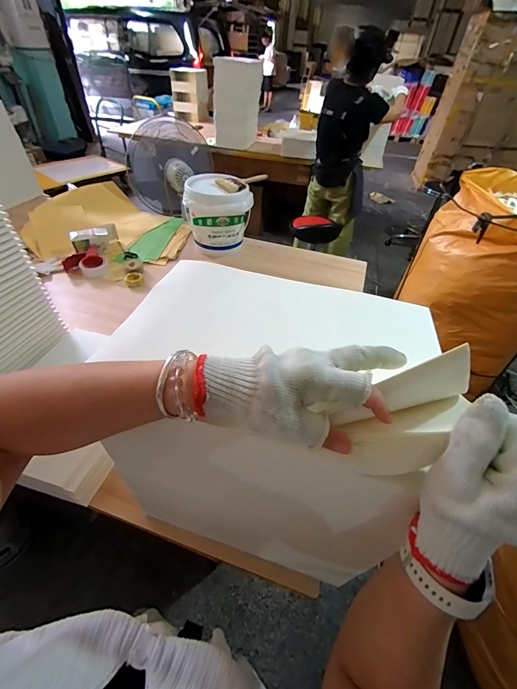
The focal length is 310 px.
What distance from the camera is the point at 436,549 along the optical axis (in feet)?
0.729

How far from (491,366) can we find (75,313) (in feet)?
6.149

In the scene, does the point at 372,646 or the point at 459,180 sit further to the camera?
the point at 459,180

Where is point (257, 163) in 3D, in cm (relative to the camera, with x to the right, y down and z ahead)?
(-0.6, -139.9, 236.5)

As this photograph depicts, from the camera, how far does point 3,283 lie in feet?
2.228

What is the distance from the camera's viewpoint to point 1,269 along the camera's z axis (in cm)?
67.0

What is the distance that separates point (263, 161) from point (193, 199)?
1503 mm

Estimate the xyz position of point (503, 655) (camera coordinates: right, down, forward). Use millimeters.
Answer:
(688, 875, 859)

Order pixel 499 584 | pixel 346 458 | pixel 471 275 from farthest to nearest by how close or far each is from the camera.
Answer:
pixel 471 275
pixel 499 584
pixel 346 458

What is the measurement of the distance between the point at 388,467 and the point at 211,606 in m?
1.220

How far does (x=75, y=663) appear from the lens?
0.225 m

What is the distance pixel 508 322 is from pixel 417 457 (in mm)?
1580

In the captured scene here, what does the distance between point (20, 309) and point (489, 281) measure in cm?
176.0

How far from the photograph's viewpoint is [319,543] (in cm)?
42.3

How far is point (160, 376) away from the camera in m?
0.240

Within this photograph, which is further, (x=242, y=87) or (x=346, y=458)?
(x=242, y=87)

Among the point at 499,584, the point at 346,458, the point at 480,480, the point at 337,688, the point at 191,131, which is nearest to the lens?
the point at 480,480

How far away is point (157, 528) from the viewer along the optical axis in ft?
1.951

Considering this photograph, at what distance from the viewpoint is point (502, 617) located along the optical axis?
2.860 feet

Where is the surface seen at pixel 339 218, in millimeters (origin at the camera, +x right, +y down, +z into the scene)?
(573, -893, 2167)

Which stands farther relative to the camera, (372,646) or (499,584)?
(499,584)

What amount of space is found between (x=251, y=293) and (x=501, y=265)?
1415mm

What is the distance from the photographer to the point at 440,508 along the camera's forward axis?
0.696ft
